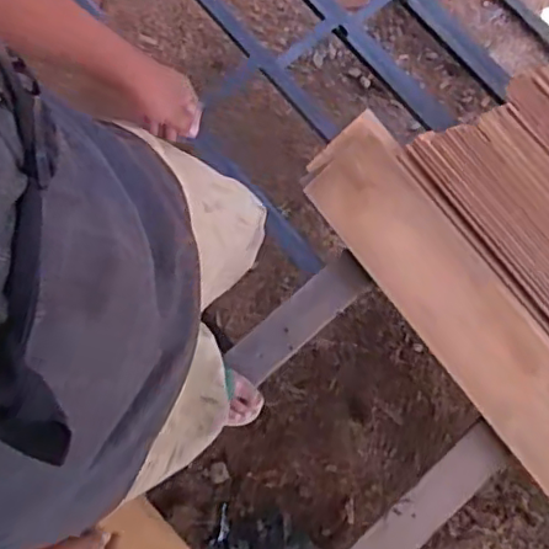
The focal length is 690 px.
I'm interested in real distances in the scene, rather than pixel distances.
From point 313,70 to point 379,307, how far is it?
851 mm

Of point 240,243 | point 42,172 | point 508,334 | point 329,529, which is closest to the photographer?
point 42,172

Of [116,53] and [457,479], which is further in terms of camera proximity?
[457,479]

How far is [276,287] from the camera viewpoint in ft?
7.69

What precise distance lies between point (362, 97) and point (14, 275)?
2.16m

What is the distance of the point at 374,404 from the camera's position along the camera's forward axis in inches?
87.23

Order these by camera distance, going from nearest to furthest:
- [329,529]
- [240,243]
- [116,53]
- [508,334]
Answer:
[116,53] < [240,243] < [508,334] < [329,529]

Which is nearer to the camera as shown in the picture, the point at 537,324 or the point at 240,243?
the point at 240,243

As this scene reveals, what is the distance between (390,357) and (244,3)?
1332mm

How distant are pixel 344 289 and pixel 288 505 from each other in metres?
1.01

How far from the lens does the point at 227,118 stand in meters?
2.30

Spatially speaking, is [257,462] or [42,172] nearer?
[42,172]

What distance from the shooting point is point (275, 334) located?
56.79 inches

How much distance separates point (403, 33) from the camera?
2.38 m

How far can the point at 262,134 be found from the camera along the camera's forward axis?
7.511ft

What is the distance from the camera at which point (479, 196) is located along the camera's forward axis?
142.5cm

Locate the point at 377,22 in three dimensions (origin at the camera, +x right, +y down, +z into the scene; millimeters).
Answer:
(369, -907, 2396)

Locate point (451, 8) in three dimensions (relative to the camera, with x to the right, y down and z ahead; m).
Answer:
(0.650, -0.982, 2.432)

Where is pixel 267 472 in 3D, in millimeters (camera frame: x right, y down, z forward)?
(-18, 597, 2199)

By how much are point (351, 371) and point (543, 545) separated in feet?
2.53

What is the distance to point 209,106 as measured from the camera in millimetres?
2302

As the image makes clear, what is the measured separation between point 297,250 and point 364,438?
2.528 ft

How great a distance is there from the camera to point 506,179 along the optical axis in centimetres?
142.2
